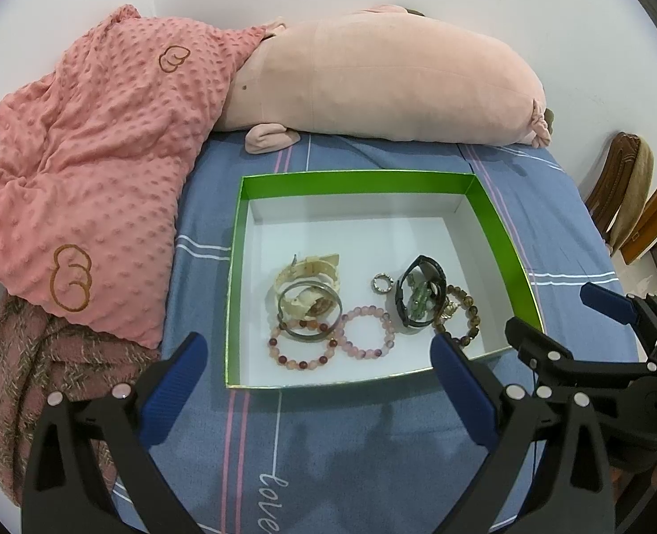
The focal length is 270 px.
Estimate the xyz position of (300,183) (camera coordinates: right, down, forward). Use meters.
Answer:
(-0.029, -0.088, 0.281)

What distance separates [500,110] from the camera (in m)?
0.339

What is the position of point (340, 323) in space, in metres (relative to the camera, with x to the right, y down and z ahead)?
(0.012, 0.055, 0.265)

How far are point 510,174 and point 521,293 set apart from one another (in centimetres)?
31.2

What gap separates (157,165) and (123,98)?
10.9 centimetres

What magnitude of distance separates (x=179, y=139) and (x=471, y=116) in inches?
17.42

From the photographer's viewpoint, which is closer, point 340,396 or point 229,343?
point 229,343

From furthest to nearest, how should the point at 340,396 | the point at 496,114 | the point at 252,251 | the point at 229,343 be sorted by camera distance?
the point at 496,114, the point at 252,251, the point at 340,396, the point at 229,343

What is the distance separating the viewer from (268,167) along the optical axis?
1.247 ft

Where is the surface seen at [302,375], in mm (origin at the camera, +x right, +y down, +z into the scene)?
(-24, 101, 241)

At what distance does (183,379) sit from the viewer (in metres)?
0.088

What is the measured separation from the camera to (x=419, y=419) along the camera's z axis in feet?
0.735

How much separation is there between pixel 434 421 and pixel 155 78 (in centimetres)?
52.3

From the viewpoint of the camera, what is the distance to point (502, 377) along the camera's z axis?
24.1cm

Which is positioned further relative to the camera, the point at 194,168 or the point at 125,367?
the point at 194,168

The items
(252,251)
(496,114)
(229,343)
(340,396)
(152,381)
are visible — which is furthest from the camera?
(496,114)

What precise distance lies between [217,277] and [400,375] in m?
0.215

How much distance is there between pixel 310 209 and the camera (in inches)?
12.44

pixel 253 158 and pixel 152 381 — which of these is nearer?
pixel 152 381

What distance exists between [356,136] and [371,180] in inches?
6.62

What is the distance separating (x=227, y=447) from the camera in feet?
0.664

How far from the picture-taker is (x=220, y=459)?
0.641 feet

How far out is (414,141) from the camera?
1.404 feet
